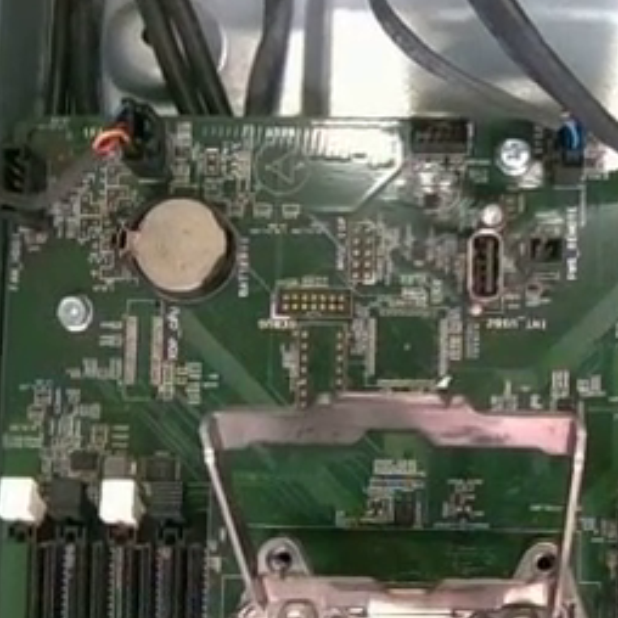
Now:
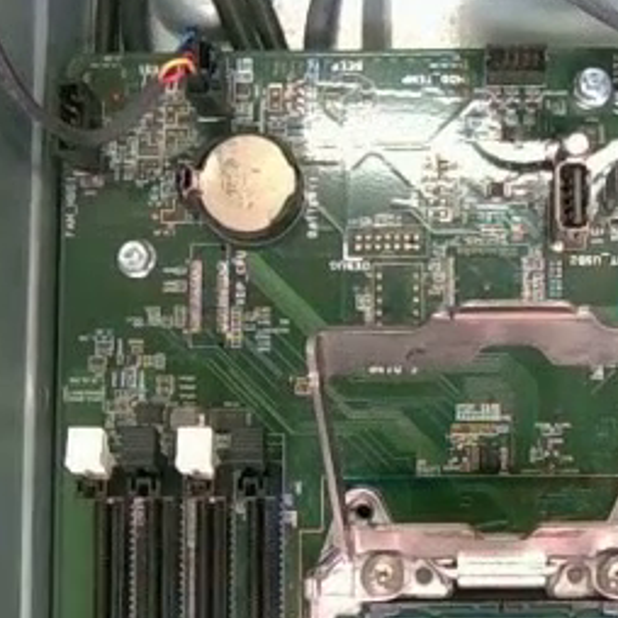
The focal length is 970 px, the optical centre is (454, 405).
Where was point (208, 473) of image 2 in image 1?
[131, 523]
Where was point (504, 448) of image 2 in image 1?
[418, 503]
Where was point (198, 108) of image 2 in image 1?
[136, 171]
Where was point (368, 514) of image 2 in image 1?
[289, 561]
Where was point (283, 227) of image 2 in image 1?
[214, 286]
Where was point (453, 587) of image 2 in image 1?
out of view
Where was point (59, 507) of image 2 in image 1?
out of view
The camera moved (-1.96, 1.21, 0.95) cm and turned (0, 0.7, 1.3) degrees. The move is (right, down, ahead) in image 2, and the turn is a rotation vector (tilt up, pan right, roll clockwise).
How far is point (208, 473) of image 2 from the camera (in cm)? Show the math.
In image 1: (131, 523)
Lens distortion: small
Without the rotation = (131, 523) rotated by (0, -0.7, -1.3) degrees = (121, 531)
Parallax in x = 121 - 208 = -87 px
Pixels from centre = 121 - 454 = -333 px
Depth = (focal length * move right - pixels from centre * move ahead) / parallax = (970 * (-1.96) - (-333) * 0.95) / (-87) = (-1901.2 - (-316.35)) / (-87) = -1584.85 / (-87) = 18.2 cm
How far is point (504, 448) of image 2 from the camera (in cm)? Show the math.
In image 1: (418, 503)
Lens distortion: small
Without the rotation = (418, 503) rotated by (0, -0.7, -1.3) degrees = (408, 504)
Parallax in x = 408 - 504 = -96 px
Pixels from centre = 408 - 454 = -46 px
Depth = (focal length * move right - pixels from centre * move ahead) / parallax = (970 * (-1.96) - (-46) * 0.95) / (-96) = (-1901.2 - (-43.7)) / (-96) = -1857.5 / (-96) = 19.3 cm
